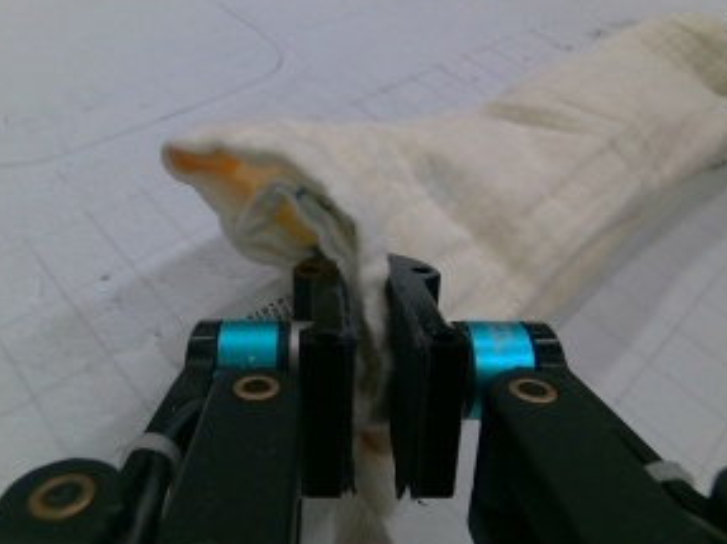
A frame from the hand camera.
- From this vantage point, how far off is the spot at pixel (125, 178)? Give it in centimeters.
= 17.9
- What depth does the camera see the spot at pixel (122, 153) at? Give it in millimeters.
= 187
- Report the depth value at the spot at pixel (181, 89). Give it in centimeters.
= 21.8
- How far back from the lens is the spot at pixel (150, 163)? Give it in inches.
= 7.3
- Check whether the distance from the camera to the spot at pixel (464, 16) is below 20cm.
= no
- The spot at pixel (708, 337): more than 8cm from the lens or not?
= yes
